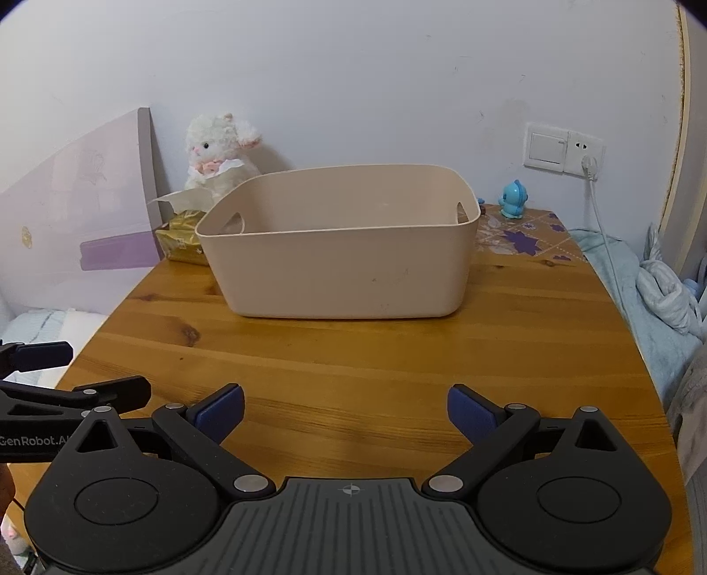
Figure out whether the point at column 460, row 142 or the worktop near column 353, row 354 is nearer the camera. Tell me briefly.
It looks like the worktop near column 353, row 354 is nearer.
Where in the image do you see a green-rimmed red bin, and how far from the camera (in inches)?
There isn't a green-rimmed red bin in this view.
